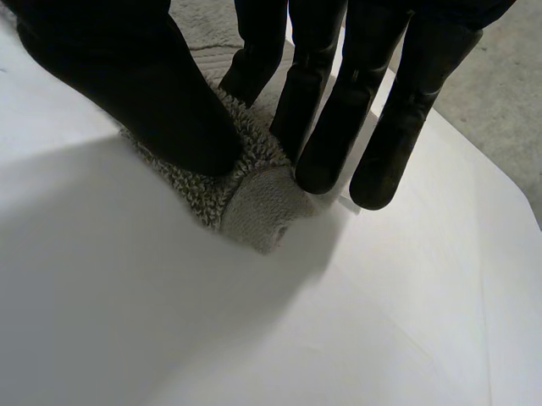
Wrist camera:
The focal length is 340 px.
Operator: Is point (517, 269) more distant from the camera than 0.57 meters?
Robot: No
Operator: Where along the depth axis is point (16, 156), counting from the camera, in m? Tell me briefly.
Robot: Roughly 0.096 meters from the viewpoint.
Operator: At what distance from the camera does point (447, 197) appear, in m? Tell me briefly.
Robot: It's about 0.287 meters away.
Operator: Point (36, 230) — depth, in m? Tell me briefly.
Robot: 0.089 meters, roughly.
Operator: Is point (152, 264) more than 0.07 meters from where the picture was taken?
Robot: Yes
